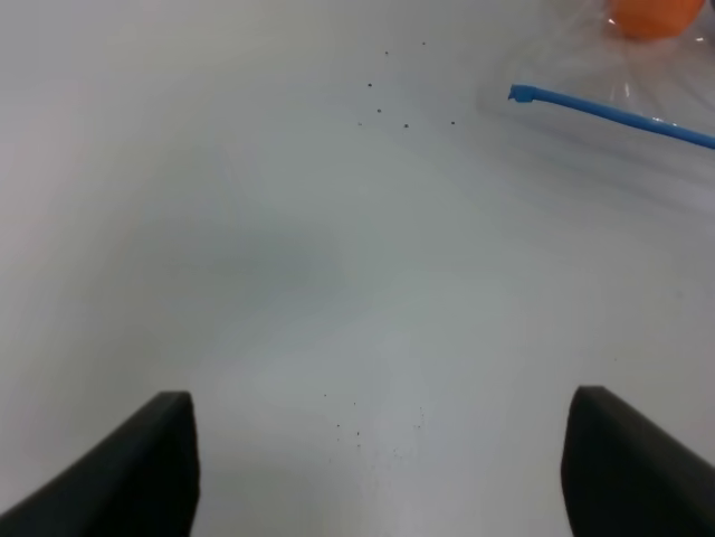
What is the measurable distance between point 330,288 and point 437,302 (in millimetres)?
65

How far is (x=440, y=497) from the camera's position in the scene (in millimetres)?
349

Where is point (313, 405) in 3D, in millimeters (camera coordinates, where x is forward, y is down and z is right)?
(372, 77, -23)

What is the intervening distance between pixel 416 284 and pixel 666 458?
1.061 ft

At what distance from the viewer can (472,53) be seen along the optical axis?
52.1 cm

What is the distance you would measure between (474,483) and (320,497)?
0.08 meters

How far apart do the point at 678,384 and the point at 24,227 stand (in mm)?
401

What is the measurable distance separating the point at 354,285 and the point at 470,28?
25.0cm

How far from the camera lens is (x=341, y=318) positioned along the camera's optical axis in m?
0.40

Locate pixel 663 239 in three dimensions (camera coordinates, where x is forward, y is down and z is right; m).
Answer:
(0.436, -0.016, 0.195)

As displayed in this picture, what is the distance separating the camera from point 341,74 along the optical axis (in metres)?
0.51

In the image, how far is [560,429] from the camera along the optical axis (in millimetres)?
369

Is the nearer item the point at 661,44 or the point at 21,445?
the point at 21,445

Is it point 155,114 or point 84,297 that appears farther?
point 155,114

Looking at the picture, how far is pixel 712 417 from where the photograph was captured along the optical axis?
374mm

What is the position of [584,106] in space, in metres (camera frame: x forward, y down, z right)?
(0.491, -0.113, 0.164)

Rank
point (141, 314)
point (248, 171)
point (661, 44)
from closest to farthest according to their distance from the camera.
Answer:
point (141, 314), point (248, 171), point (661, 44)

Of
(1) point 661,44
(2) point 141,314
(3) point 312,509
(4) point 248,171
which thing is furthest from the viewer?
(1) point 661,44

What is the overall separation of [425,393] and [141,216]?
0.21m

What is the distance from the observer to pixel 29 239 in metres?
0.42

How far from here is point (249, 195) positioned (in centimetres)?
44.6

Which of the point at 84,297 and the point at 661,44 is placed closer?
the point at 84,297

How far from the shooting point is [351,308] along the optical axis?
1.326ft
